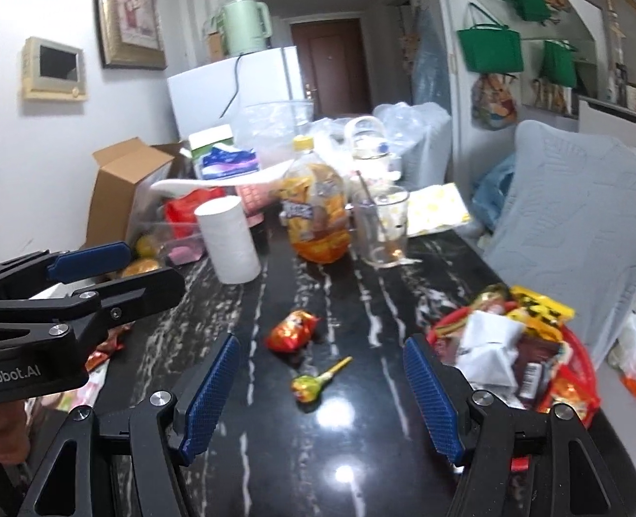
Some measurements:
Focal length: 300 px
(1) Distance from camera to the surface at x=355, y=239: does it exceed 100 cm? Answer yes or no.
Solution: no
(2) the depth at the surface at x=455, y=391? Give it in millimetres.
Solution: 77 mm
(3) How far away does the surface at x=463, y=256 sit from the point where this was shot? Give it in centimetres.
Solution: 44.6 cm
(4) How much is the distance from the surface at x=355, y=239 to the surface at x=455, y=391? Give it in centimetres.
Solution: 47.0 cm
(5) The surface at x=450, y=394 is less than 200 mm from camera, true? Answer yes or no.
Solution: yes
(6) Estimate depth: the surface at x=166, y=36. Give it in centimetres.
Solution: 100.4 cm
